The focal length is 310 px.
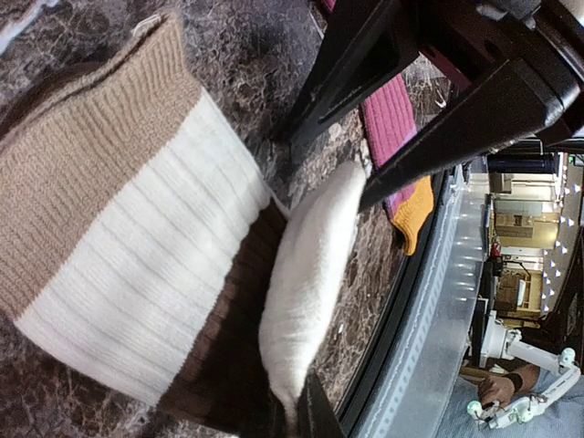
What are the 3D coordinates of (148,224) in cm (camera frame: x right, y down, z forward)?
(-3.6, 0.1, 7.8)

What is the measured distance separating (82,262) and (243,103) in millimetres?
76

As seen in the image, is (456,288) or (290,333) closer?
(290,333)

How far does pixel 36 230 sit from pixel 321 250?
7.5cm

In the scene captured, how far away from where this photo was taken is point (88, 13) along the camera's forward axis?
63mm

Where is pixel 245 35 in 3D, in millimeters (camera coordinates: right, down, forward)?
(-15, -71, 106)

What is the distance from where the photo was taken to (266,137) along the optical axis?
11.8 centimetres

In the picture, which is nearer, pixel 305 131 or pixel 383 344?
pixel 305 131

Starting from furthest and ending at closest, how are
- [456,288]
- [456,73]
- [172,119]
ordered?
[456,288] → [456,73] → [172,119]

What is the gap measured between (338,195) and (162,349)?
0.07 metres

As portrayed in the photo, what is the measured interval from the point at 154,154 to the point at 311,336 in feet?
0.22

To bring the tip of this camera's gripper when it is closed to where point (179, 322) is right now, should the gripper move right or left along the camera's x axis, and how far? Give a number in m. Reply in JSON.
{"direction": "left", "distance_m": 0.033}

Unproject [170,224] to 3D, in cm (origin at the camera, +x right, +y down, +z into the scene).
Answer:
(-3.2, 0.1, 8.3)

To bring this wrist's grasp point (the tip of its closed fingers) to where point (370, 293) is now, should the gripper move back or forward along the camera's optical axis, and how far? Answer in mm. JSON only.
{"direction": "forward", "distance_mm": 99}

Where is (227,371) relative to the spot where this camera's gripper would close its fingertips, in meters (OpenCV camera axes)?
(-0.021, -0.002, 0.004)

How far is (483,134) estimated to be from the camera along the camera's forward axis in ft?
0.23

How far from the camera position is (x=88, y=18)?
6.3 centimetres

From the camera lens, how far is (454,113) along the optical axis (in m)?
0.07

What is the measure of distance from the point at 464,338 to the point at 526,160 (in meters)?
0.47

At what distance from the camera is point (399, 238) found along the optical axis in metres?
0.22

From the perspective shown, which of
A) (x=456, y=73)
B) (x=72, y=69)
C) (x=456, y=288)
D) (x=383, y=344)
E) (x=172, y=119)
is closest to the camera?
(x=72, y=69)

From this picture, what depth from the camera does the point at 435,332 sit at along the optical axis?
1.076 ft

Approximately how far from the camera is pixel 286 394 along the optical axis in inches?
2.89

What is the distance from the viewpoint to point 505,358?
73.2 cm

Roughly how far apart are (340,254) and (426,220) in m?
0.22

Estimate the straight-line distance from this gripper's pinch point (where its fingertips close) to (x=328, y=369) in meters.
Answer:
0.08

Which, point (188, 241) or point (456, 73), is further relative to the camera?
point (456, 73)
